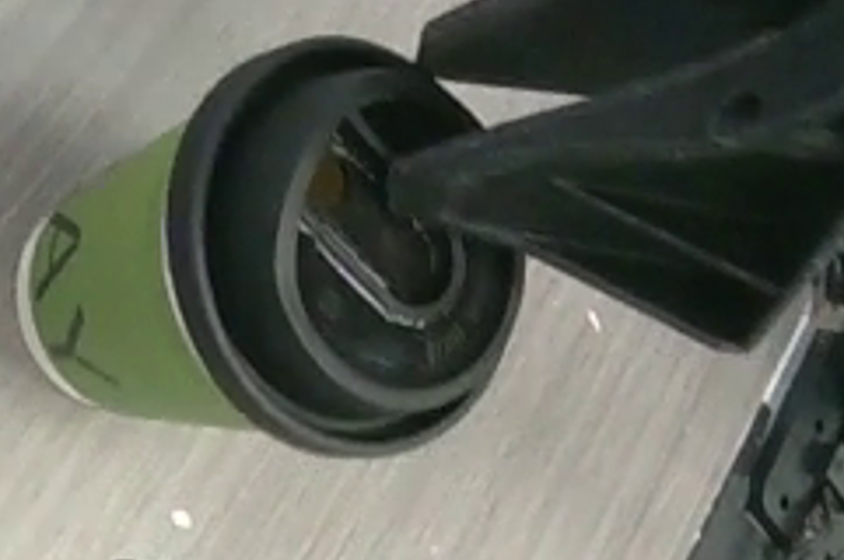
[request] Can I get the width of the cup at (232,281) in inches?
[reply] 4.1 inches
[request] Checking: how far is the cup at (232,281) from my camera right now in inches?
[reply] 10.6 inches
